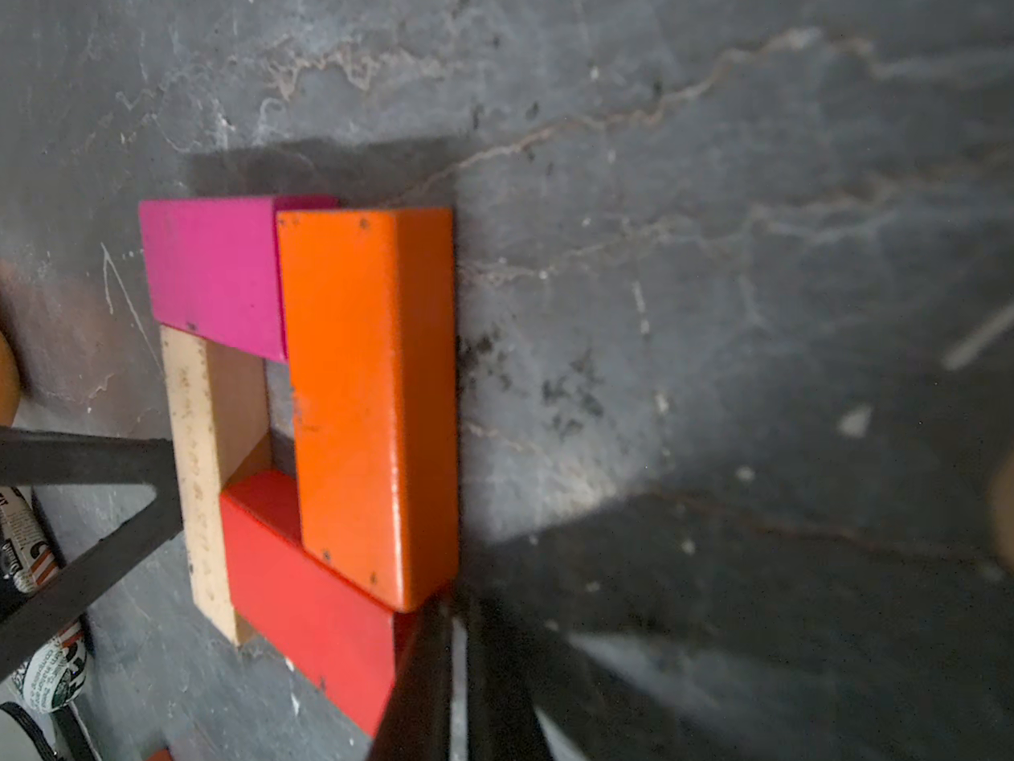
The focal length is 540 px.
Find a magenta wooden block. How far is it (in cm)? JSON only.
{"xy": [208, 239], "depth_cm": 11.1}
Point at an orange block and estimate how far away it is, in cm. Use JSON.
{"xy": [363, 263], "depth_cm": 8.2}
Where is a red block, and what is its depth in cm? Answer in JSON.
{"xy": [342, 638], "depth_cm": 10.2}
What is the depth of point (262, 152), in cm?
12.2
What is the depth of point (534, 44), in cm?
7.5
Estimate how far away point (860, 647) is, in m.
0.061
